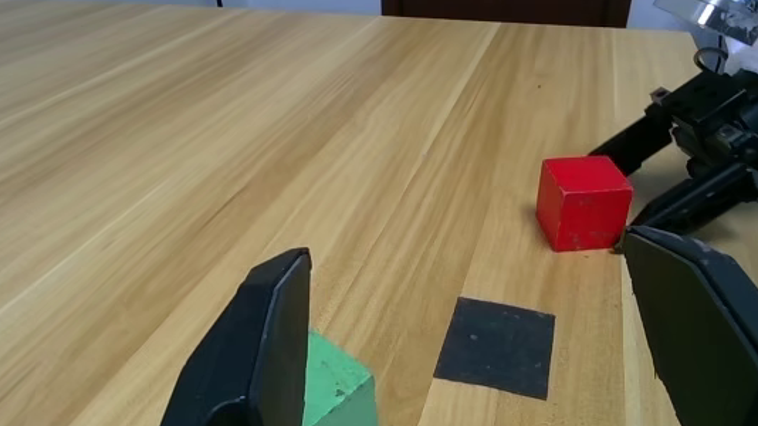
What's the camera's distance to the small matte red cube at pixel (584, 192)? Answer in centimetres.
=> about 29.7 cm
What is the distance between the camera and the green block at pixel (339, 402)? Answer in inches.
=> about 7.4 in
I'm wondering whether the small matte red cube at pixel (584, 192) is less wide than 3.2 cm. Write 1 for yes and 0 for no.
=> 0
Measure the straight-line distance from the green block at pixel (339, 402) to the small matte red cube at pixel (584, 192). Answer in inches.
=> about 7.1 in
